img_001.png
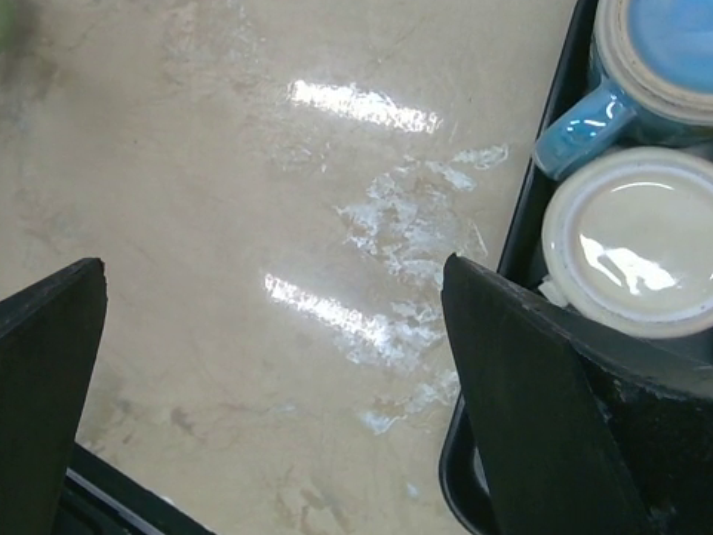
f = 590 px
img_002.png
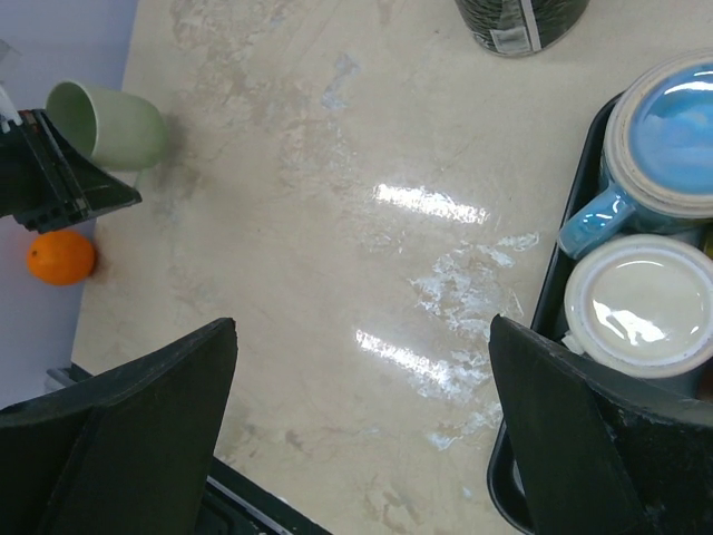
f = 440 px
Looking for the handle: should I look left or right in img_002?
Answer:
right
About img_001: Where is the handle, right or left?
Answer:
right
